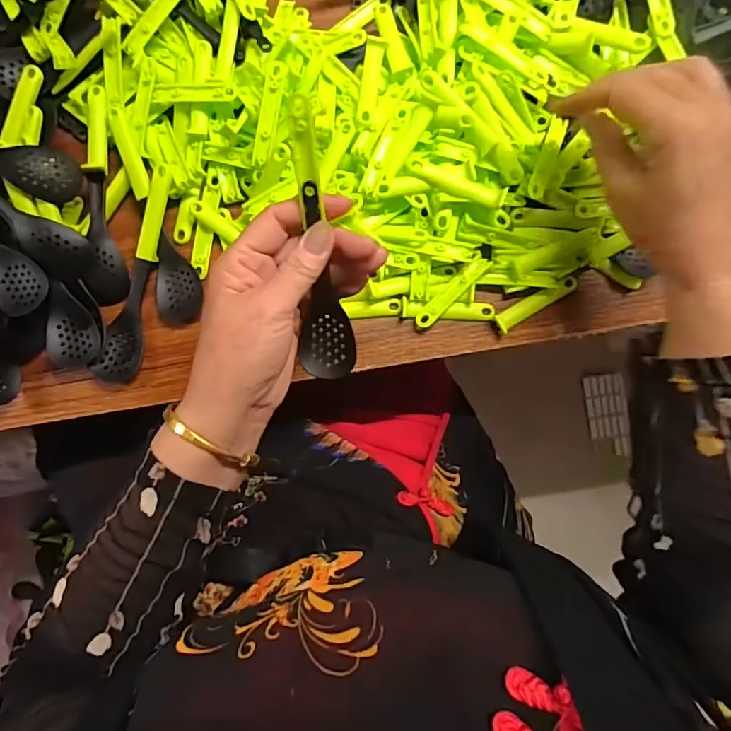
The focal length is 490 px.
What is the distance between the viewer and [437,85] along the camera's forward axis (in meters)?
0.364

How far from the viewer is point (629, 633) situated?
26.6 cm

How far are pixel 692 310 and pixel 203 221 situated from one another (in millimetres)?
348

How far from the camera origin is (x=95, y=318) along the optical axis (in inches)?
14.89

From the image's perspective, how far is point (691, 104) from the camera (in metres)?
0.287

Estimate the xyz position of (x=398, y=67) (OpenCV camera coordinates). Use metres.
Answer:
(0.024, -0.234, 0.379)

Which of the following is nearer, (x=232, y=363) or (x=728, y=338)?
(x=232, y=363)

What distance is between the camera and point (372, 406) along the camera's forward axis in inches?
20.55

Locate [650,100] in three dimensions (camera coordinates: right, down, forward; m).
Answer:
(0.163, -0.154, 0.293)

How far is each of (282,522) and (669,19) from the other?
491mm

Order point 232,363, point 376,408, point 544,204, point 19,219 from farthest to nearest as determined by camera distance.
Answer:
point 376,408 > point 544,204 > point 19,219 > point 232,363

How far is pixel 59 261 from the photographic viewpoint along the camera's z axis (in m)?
0.360

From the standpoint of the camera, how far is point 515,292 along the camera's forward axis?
1.351ft

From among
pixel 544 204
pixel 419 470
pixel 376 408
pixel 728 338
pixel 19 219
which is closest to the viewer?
pixel 728 338

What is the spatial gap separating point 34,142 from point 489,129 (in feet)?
1.144

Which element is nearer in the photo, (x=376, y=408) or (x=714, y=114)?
(x=714, y=114)

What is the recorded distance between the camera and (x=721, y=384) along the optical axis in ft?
1.042

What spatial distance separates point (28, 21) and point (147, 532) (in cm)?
40.3

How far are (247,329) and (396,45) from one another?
0.275 m

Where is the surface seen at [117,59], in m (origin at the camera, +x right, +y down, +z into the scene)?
(-0.202, -0.249, 0.372)

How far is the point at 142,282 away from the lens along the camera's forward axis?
1.271 ft

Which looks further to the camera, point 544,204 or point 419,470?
point 419,470

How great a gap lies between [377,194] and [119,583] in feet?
1.026
